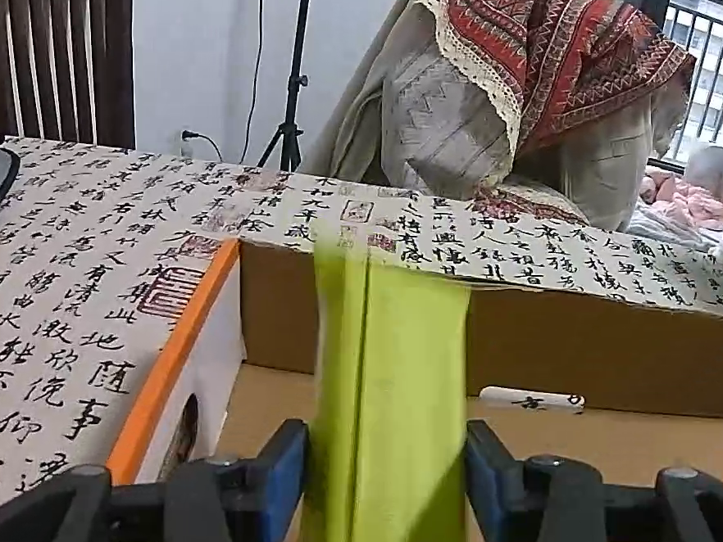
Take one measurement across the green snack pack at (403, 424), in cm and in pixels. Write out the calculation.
Real size ≈ 3.4 cm
Opposite edges: (314, 419), (464, 429)
Size in pixels = √((464 - 314)² + (429 - 419)²) = 150 px
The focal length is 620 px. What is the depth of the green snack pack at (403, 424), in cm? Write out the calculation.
Distance from the camera = focal length · real size / size in pixels = 620 · 3.4 / 150 = 14.1 cm
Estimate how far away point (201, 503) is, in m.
0.09
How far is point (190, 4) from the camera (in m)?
1.30
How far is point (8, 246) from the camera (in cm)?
36.3
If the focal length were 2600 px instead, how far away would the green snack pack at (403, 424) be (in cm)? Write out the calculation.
Distance from the camera = focal length · real size / size in pixels = 2600 · 3.4 / 150 = 58.9 cm
